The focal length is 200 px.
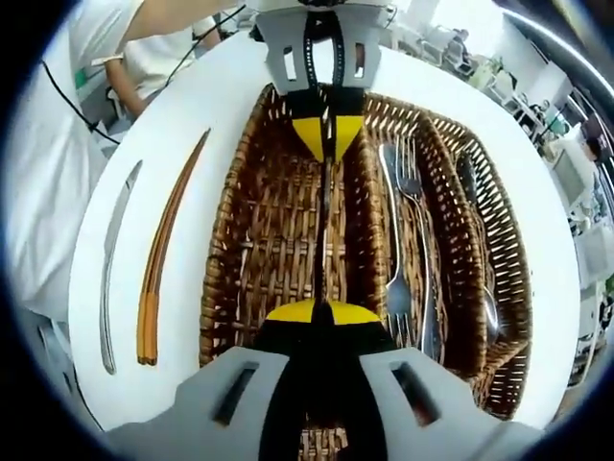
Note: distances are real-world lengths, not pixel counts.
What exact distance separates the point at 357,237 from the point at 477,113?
1.839ft

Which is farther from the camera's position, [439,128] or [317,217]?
[439,128]

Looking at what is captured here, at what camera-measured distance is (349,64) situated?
9.9 cm

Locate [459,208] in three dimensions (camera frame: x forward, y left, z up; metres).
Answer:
(0.137, -0.116, 0.006)

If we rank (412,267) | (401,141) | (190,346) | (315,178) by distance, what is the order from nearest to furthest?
(190,346), (412,267), (315,178), (401,141)

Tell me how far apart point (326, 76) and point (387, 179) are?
223 millimetres

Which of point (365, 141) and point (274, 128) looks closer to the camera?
point (365, 141)

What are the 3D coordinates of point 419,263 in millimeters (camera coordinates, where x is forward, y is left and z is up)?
(147, -83, -38)

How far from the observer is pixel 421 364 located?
0.05 m

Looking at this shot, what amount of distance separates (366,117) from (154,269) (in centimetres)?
23.6

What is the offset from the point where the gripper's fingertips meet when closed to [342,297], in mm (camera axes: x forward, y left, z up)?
(3, -6, 1)

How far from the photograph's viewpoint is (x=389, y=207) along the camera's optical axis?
0.17 meters

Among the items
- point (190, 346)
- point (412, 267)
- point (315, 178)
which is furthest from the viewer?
point (315, 178)

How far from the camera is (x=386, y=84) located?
292 mm

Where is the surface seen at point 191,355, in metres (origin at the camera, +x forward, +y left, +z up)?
(0.100, 0.091, -0.101)

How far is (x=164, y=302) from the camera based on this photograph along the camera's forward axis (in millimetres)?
112

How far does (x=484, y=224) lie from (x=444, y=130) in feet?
0.38

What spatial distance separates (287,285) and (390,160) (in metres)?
0.15

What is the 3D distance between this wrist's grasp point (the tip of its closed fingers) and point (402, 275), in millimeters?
57

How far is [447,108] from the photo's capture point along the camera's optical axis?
1.039ft

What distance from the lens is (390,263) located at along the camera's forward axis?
0.477ft

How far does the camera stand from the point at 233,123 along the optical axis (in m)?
0.20

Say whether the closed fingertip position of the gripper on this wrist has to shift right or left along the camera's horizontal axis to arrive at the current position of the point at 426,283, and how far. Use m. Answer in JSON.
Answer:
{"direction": "right", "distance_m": 0.076}

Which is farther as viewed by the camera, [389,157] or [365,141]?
[389,157]

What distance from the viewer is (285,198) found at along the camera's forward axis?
6.12 inches

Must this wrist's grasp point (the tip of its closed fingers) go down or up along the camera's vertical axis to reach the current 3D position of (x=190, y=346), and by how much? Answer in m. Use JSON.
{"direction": "down", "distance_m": 0.038}
